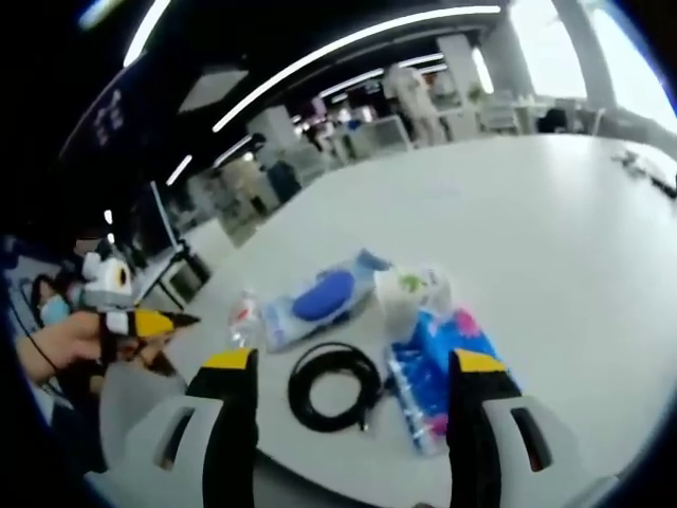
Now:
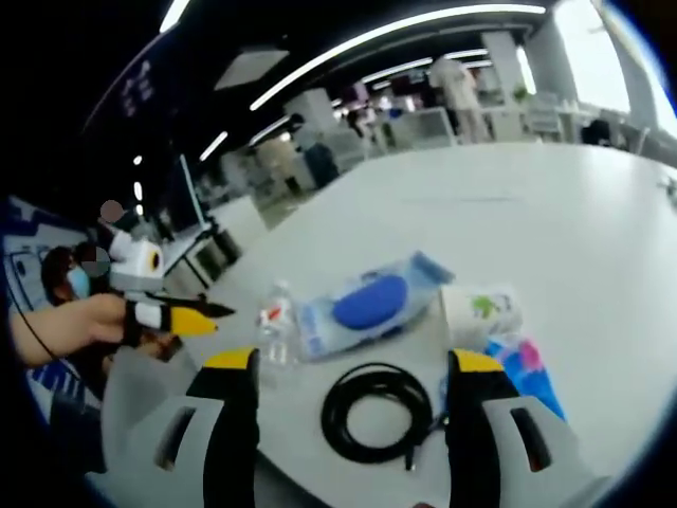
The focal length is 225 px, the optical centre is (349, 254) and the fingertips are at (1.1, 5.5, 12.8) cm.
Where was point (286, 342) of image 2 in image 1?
[254, 336]
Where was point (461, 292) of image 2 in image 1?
[392, 273]
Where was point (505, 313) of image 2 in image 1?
[432, 287]
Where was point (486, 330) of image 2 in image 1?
[416, 303]
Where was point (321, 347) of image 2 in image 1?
[283, 337]
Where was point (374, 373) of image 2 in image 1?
[329, 353]
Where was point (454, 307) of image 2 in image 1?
[384, 286]
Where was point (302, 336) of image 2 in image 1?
[267, 330]
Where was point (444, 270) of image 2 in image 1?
[385, 261]
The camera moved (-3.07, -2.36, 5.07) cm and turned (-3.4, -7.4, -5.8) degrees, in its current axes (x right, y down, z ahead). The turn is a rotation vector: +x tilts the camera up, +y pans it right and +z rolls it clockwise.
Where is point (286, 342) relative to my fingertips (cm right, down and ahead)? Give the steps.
Match in image 1: (254, 336)
Lens distortion: large, but it has little effect on this depth
Corrected for the turn = (254, 336) rotated by (3.4, 7.4, 5.8) degrees = (281, 310)
Parallax in y = 310 - 342 = -32 px
Pixels from centre = 310 - 254 = 56 px
Depth = (focal length * move down - pixels from centre * move ahead) / parallax = (225 * (-2.36) - 56 * 5.07) / (-32) = (-531 - 283.92) / (-32) = -814.92 / (-32) = 25.5 cm
Right of the camera ~ -7.8 cm
Down from the camera ~ 10.9 cm
Offset = (right, down, depth) - fingertips = (-7.8, 10.9, 25.5) - (1.1, 5.5, 12.8) = (-8.9, 5.4, 12.7) cm
Between the fingers? no
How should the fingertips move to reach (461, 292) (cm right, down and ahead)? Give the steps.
Match in image 1: (392, 273)
Lens distortion: too large to triangulate
Depth ~ 19.3 cm
Right of the camera ~ 10.6 cm
Down from the camera ~ 3.6 cm
Offset = (right, down, depth) - fingertips = (10.6, 3.6, 19.3) - (1.1, 5.5, 12.8) = (9.5, -1.9, 6.5) cm
Between the fingers? no
